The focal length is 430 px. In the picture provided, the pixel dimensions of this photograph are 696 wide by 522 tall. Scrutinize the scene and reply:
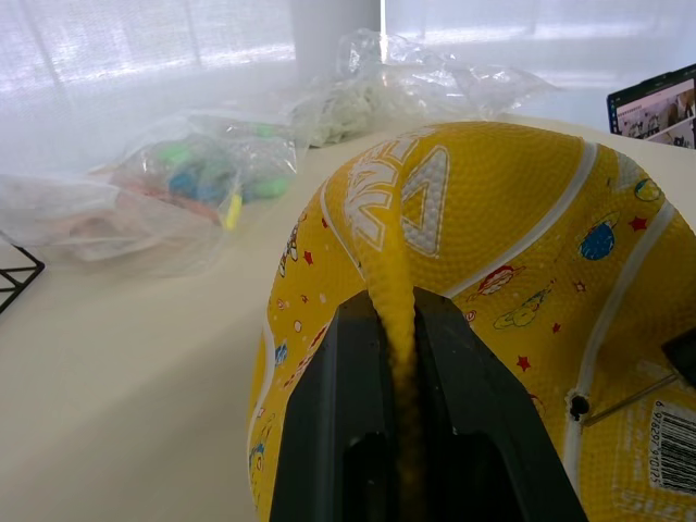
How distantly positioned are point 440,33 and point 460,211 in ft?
3.259

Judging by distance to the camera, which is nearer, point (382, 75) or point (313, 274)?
point (313, 274)

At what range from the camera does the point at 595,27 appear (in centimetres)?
85.7

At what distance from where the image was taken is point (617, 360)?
139 millimetres

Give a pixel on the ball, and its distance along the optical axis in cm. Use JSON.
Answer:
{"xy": [394, 315], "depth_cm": 7.4}

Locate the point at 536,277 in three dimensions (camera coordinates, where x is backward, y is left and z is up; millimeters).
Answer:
(-131, -58, -5)

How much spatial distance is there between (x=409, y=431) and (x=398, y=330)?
0.016 metres

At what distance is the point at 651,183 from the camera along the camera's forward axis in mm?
134

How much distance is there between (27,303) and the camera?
31.0cm

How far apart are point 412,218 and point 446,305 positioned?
2.9cm

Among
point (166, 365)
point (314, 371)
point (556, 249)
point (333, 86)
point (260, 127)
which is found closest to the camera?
point (314, 371)

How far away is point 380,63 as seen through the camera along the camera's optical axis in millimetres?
626

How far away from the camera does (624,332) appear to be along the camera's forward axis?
14.0 cm

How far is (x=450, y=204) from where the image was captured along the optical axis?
0.106 meters

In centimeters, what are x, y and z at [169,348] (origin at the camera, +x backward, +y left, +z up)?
(-26.5, 11.1, -5.4)

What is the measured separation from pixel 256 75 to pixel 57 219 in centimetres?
44.8

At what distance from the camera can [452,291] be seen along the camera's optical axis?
4.50 inches

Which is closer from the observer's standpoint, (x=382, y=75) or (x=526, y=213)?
(x=526, y=213)
